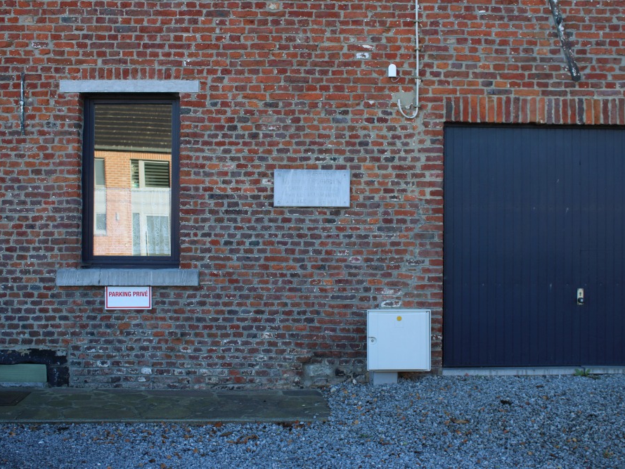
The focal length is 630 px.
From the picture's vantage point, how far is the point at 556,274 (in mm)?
6633

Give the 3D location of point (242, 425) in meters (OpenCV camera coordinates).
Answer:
(-0.60, 1.63, 5.36)

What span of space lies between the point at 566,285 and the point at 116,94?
16.9 feet

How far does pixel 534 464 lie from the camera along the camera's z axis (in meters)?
4.53

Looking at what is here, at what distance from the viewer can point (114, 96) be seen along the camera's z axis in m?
6.57

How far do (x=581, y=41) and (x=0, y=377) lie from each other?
22.6ft

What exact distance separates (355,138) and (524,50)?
1.96 meters

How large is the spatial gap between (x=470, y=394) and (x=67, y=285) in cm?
414

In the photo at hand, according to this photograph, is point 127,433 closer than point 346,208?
Yes

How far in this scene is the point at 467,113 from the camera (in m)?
6.44

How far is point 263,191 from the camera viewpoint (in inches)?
254

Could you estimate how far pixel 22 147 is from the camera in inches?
253

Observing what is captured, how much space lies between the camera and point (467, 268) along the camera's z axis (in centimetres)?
662

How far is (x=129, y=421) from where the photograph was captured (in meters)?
5.38

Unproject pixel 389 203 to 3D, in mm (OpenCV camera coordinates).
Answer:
(797, -319, 6455)

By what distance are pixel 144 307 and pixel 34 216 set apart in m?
1.46

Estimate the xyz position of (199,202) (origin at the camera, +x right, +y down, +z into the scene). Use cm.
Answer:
(-116, -32, 643)

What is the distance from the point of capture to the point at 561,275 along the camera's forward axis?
21.8ft

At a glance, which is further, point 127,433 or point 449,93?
point 449,93

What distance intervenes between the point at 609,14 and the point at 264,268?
14.5 feet

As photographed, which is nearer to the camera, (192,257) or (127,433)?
(127,433)
